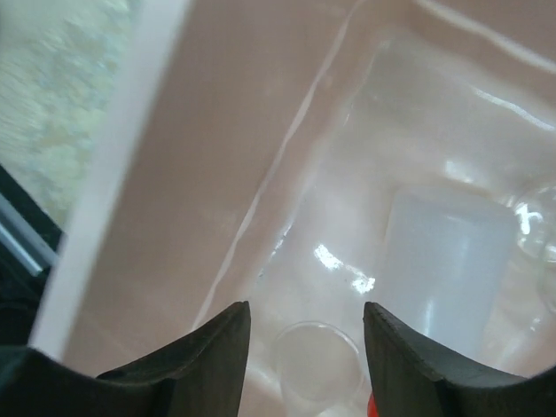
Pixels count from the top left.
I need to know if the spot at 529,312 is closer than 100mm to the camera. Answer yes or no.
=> no
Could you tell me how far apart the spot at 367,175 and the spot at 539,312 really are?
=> Close to 125mm.
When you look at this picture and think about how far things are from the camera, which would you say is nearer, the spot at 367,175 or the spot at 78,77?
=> The spot at 367,175 is nearer.
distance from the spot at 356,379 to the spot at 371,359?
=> Estimated: 145mm.
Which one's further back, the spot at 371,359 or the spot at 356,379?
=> The spot at 356,379 lies farther out.
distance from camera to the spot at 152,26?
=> Somewhere near 90mm.
